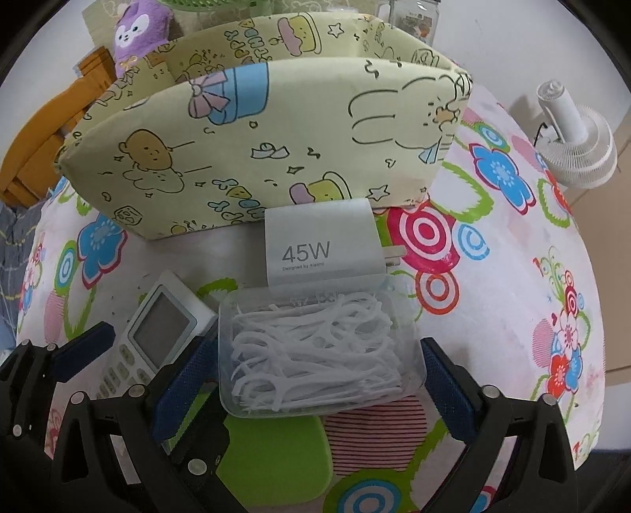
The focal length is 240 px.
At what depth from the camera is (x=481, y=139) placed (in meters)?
0.180

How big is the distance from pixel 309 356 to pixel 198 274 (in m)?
0.084

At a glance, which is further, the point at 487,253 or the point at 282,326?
the point at 487,253

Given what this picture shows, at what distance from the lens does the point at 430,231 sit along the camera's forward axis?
14.2cm

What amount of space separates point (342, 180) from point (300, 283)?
0.053 m

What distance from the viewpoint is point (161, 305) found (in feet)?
0.365

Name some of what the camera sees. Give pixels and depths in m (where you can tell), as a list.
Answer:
- white charger (322,244): 0.113 m
- clear floss box (316,351)
- table (493,276): 0.130 m
- yellow fabric bin (256,150): 0.086 m

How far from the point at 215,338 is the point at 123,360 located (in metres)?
0.065

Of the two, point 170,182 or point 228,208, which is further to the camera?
point 228,208

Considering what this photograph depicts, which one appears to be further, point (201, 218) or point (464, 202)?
point (464, 202)

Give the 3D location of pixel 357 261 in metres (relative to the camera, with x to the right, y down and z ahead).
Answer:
(0.020, -0.004, 0.110)

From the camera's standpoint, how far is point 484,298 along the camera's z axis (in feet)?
0.411

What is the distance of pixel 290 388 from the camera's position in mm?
92

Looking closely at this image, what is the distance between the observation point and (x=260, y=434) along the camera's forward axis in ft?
0.321

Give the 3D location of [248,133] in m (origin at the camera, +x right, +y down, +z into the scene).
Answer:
(-0.024, -0.050, 0.077)

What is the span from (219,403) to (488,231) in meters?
0.197

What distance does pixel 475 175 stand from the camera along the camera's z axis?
16.0 cm

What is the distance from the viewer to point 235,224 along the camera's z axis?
0.146 m
